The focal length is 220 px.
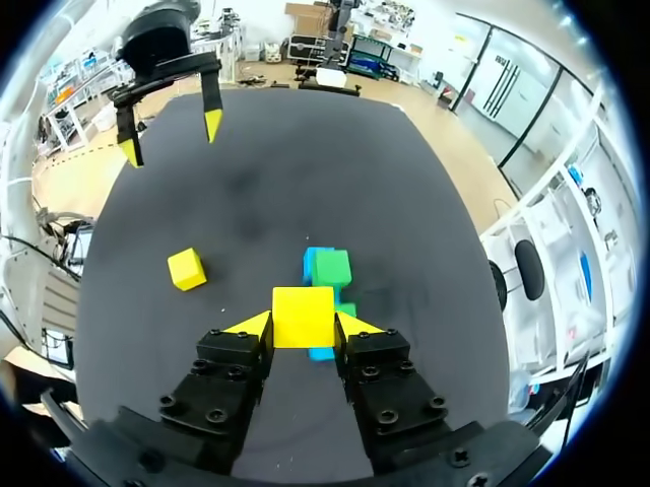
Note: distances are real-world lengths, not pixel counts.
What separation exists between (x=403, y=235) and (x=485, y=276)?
7.36 inches

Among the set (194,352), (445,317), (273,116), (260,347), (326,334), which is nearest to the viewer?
(260,347)

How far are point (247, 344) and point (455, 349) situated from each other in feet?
0.930

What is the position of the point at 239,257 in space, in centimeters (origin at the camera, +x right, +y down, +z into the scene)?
(-8.3, 2.4, 23.6)

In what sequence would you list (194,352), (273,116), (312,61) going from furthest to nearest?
1. (312,61)
2. (273,116)
3. (194,352)

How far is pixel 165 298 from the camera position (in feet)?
0.638

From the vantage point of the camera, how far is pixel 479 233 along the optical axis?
1438 mm

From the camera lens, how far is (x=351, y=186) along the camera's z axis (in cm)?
32.0

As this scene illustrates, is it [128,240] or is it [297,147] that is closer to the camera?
[128,240]

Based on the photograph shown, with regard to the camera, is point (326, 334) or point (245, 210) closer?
point (326, 334)

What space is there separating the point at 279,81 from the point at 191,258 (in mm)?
2908

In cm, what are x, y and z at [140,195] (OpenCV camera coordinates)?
(-26.7, -6.5, 25.3)

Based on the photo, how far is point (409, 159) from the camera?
1.275ft

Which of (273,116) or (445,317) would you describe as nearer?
(445,317)

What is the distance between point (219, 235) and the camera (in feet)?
0.803

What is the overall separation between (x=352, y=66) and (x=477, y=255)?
3958 mm

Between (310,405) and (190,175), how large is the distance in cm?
34.5

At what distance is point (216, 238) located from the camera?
0.796 ft

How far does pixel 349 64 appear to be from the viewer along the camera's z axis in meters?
2.806

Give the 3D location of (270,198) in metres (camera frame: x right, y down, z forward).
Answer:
(-0.055, -0.052, 0.284)

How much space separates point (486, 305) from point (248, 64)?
4040mm

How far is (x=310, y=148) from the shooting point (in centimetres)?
35.0

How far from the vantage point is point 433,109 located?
2.733 m
